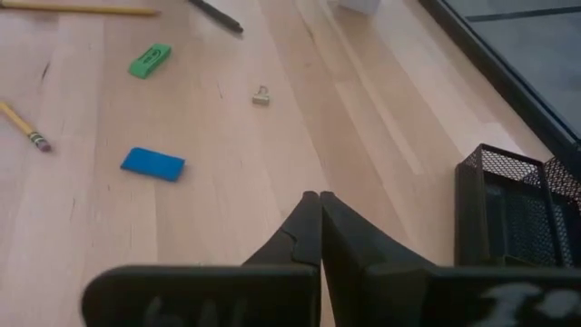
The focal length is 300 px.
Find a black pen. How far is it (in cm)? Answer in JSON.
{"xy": [227, 21], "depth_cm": 35.9}
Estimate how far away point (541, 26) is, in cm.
208.4
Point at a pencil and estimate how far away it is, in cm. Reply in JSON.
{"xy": [34, 136], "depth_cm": 24.5}
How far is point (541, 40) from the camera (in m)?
1.992
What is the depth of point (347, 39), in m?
0.369
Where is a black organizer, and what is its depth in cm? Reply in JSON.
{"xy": [517, 193], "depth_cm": 24.8}
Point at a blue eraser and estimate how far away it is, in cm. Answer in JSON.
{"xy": [146, 162], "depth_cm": 24.1}
